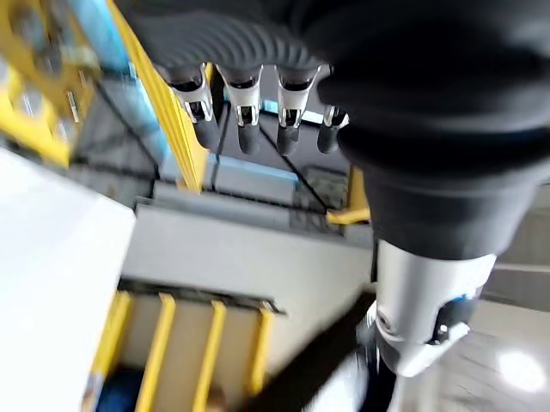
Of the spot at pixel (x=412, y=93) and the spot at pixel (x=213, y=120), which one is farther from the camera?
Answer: The spot at pixel (x=213, y=120).
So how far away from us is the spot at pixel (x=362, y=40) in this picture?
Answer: 2.0 inches.
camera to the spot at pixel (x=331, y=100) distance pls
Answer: 2.6 inches.
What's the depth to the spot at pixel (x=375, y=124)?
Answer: 2.5 inches.
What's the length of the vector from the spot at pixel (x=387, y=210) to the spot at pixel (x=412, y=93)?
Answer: 1.7 inches.
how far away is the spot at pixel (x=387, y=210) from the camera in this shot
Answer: 3.3 inches.
